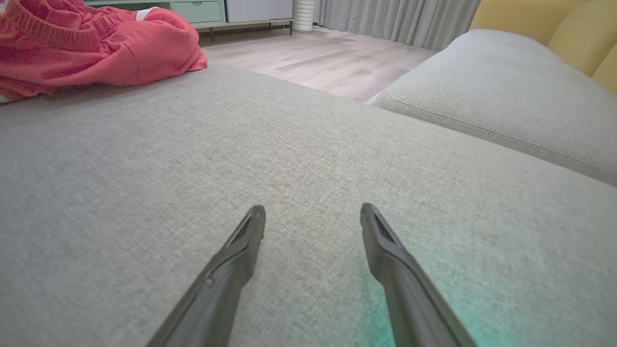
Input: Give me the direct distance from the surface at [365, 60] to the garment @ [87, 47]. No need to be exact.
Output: 2.26m
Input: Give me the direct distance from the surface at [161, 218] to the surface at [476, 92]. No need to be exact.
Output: 0.51m
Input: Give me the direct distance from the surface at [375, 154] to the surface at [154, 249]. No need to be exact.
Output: 0.14m
